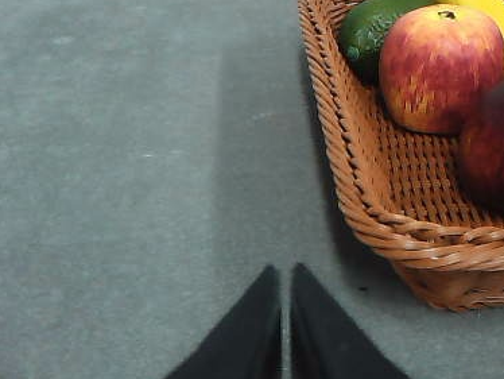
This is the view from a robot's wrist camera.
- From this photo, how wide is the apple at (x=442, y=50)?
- 67 mm
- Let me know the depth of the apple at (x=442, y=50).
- 322 mm
